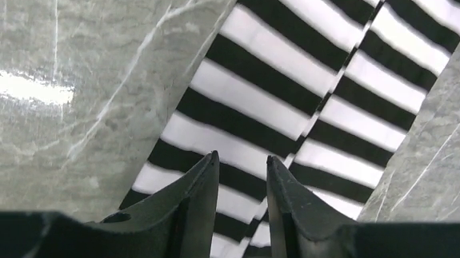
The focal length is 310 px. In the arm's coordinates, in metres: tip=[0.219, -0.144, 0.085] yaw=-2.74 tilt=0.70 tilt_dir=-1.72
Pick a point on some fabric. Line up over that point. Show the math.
Fabric: pixel (346, 25)
Going straight down, the gripper lands at: (202, 119)
Error right in the picture ≈ 0.109 m
Error up in the picture ≈ 0.063 m
Picture right, in the arm's axes = (cos(yaw), sin(yaw)) = (cos(-2.74), sin(-2.74)) = (-0.920, -0.391)
Picture up, in the arm's axes = (-sin(yaw), cos(yaw)) = (0.391, -0.920)
Move = error right · picture right + error up · picture up = 0.109 · (-0.920, -0.391) + 0.063 · (0.391, -0.920) = (-0.076, -0.101) m
Goal = tip + move = (0.219, -0.144) + (-0.076, -0.101) = (0.143, -0.245) m
Length of the move = √((-0.076)² + (-0.101)²) = 0.126 m
Already lined up (within 0.02 m)? 0.126 ≥ 0.02, so no
